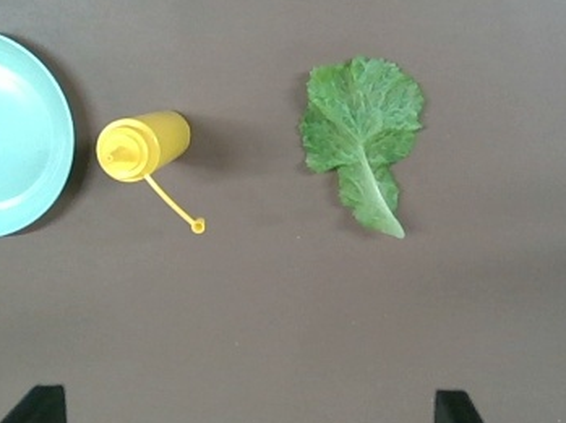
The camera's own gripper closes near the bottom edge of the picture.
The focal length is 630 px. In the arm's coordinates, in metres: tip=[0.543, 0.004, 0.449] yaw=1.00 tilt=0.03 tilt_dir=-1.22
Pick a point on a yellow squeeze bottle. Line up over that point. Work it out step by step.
Yellow squeeze bottle: pixel (140, 145)
Going straight down, the gripper lands at: (291, 171)
Offset right in the image ~ -0.106 m
Offset up in the image ~ 0.041 m
Image right, in the arm's axes = (cos(yaw), sin(yaw)) = (cos(1.00), sin(1.00)) = (0.540, 0.841)
Image up, in the arm's axes = (-sin(yaw), cos(yaw)) = (-0.841, 0.540)
Move = offset right * image right + offset up * image up = -0.106 * (0.540, 0.841) + 0.041 * (-0.841, 0.540) = (-0.092, -0.067) m
Target = tip + move = (0.543, 0.004) + (-0.092, -0.067) = (0.451, -0.063) m
Length of the move = sqrt((-0.092)**2 + (-0.067)**2) = 0.114 m
Lined up before moving (within 0.02 m)? 0.114 >= 0.02, so no
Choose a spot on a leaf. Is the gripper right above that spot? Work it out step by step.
Leaf: pixel (360, 123)
Going straight down, the gripper lands at: (291, 171)
Offset right in the image ~ 0.065 m
Offset up in the image ~ 0.047 m
Image right, in the arm's axes = (cos(yaw), sin(yaw)) = (cos(1.00), sin(1.00)) = (0.540, 0.841)
Image up, in the arm's axes = (-sin(yaw), cos(yaw)) = (-0.841, 0.540)
Move = offset right * image right + offset up * image up = 0.065 * (0.540, 0.841) + 0.047 * (-0.841, 0.540) = (-0.004, 0.080) m
Target = tip + move = (0.543, 0.004) + (-0.004, 0.080) = (0.539, 0.084) m
Length of the move = sqrt((-0.004)**2 + 0.080**2) = 0.080 m
Lined up (within 0.02 m)? 0.080 >= 0.02, so no
